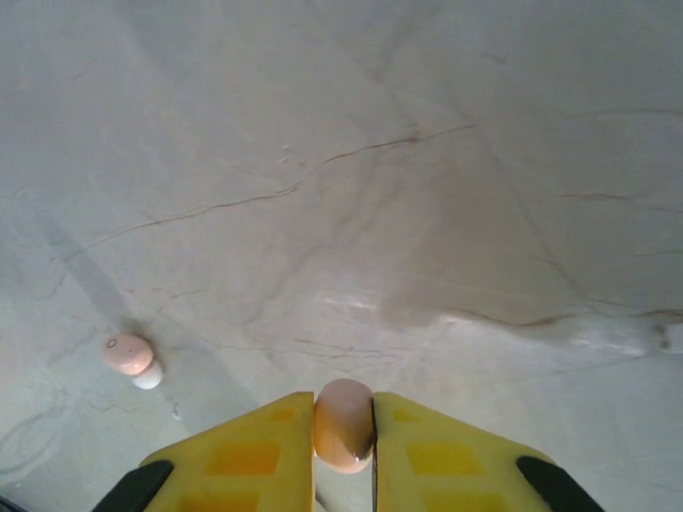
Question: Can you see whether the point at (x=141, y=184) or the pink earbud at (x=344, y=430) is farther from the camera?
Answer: point at (x=141, y=184)

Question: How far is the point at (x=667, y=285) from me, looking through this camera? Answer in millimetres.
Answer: 87

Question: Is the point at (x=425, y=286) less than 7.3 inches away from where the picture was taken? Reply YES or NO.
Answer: YES.

